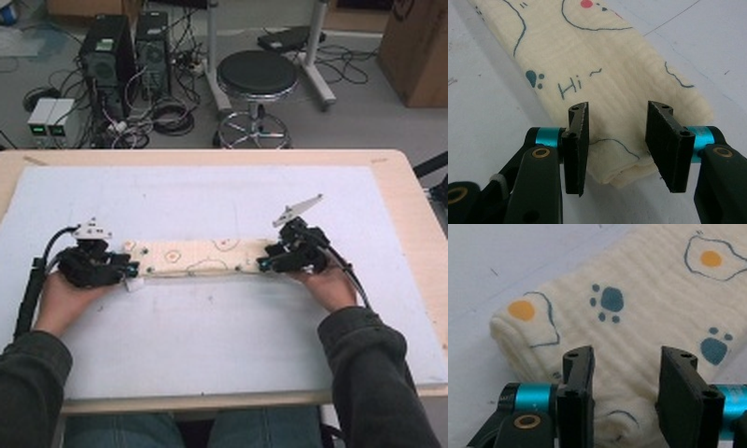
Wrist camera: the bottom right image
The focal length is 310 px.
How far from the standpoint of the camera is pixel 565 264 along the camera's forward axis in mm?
159

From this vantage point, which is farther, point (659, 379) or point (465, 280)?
point (465, 280)

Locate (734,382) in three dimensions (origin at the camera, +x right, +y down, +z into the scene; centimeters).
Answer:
(5.9, 2.0, 13.1)

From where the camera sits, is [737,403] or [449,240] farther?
[449,240]

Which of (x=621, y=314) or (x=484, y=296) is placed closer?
(x=621, y=314)

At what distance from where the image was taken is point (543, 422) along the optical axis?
0.068 m

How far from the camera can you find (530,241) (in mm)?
165

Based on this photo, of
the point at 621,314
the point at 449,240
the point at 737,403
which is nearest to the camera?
the point at 737,403

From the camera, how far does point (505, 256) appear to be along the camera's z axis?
15.8 centimetres

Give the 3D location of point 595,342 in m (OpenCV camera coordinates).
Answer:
(0.000, 0.002, 0.101)

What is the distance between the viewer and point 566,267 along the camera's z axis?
15.8 centimetres

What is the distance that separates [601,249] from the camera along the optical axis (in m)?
0.168

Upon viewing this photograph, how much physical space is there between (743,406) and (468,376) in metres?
0.098

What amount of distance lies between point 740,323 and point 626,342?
50 millimetres

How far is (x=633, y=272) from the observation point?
12.0 cm

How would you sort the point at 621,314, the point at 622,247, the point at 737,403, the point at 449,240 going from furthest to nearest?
the point at 449,240 > the point at 622,247 > the point at 621,314 > the point at 737,403

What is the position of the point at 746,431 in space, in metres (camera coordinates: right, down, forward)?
(0.033, 0.021, 0.066)

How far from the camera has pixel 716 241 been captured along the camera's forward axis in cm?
14.8

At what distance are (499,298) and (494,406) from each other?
52mm

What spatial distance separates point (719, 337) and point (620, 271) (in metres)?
0.044

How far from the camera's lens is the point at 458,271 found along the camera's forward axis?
14.9 cm

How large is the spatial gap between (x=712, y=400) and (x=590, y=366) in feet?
0.110
